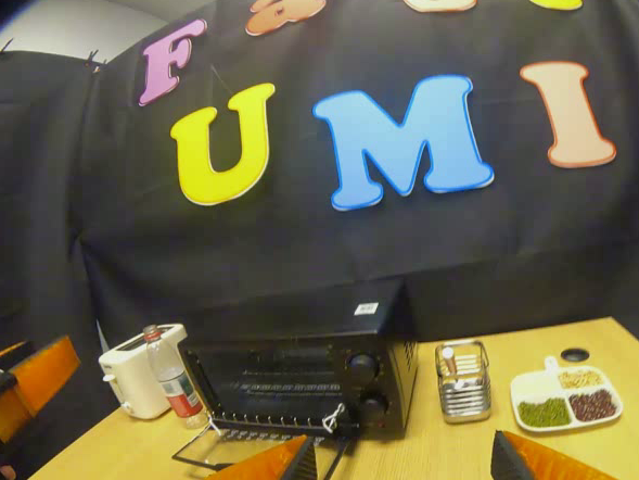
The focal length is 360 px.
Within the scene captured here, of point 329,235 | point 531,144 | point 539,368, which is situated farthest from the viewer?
point 329,235

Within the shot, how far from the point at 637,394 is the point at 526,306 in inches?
13.03

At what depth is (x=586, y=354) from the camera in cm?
44.5

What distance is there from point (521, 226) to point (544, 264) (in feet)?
0.33

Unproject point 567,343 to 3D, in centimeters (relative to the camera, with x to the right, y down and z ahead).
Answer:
(46.6, 21.2, 51.1)

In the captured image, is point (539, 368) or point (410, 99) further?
point (410, 99)

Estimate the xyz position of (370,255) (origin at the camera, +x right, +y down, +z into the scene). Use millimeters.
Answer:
(106, 37, 726)

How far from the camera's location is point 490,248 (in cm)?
63.0

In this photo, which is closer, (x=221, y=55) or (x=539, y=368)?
(x=539, y=368)

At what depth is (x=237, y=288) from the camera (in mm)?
852

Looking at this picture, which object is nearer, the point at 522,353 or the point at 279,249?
the point at 522,353

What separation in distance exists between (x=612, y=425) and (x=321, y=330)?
0.41 metres

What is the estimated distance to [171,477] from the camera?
393 millimetres

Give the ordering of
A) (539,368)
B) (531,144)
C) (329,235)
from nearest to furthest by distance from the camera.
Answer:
(539,368) → (531,144) → (329,235)

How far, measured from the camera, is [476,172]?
624 millimetres

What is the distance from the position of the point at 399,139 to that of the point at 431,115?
8.7cm

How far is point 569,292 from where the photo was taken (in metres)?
0.57

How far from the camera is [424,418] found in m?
0.43

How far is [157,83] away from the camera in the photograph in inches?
36.37

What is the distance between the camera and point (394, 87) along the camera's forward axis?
67.3 centimetres

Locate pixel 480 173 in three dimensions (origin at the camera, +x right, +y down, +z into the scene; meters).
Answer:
(0.303, -0.158, 0.622)

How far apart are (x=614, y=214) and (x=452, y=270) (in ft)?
1.23

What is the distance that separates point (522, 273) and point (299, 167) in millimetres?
537
